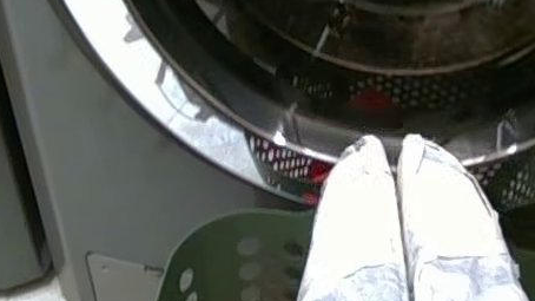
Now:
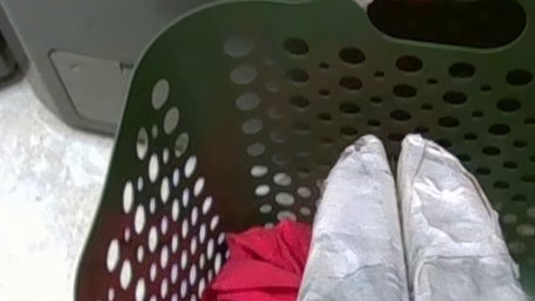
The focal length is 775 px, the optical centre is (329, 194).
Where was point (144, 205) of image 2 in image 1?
out of view
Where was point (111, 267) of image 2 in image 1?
out of view
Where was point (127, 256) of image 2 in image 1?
out of view
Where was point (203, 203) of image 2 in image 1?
out of view
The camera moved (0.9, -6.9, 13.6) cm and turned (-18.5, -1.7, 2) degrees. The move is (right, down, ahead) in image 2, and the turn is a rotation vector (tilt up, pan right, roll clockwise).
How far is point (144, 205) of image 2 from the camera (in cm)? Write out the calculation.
In image 1: out of view, so can't triangulate
Depth by eye ≈ 49.5 cm
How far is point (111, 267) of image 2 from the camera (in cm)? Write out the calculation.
In image 1: out of view, so can't triangulate
Depth by eye ≈ 45.0 cm
